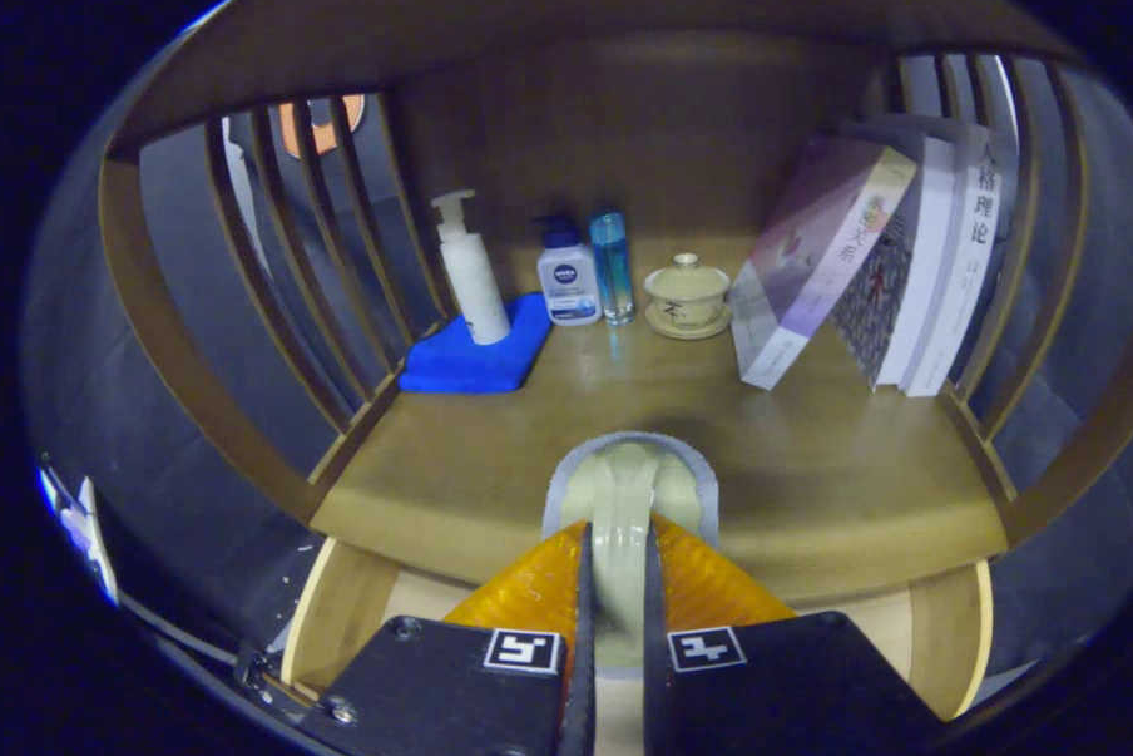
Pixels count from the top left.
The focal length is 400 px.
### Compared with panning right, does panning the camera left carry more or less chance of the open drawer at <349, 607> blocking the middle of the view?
More

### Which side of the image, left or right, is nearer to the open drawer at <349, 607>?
Left

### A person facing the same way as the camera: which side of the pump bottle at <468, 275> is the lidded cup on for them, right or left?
Right

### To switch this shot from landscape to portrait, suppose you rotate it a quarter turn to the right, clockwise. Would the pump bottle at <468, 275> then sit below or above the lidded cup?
Above

